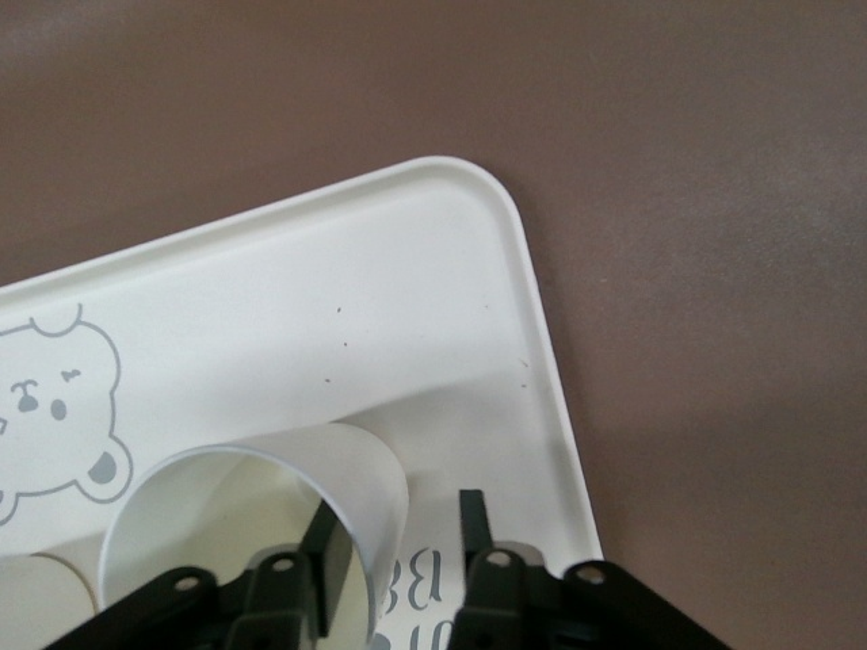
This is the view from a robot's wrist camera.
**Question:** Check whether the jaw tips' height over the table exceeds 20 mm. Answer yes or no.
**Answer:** Yes

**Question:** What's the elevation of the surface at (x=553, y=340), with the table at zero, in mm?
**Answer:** Its height is 0 mm.

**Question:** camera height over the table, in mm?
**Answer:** The camera is at 208 mm.

